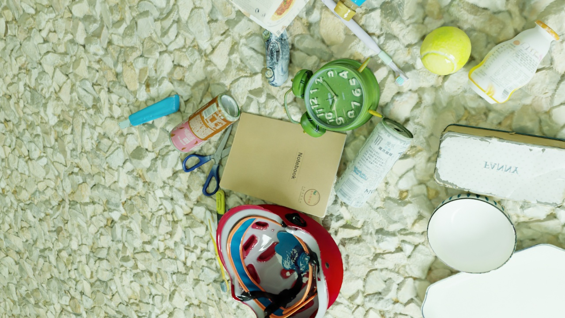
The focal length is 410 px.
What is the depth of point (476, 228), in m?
0.569
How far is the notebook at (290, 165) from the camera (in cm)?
71.5
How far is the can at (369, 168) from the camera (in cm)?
64.8
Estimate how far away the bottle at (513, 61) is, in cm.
52.7
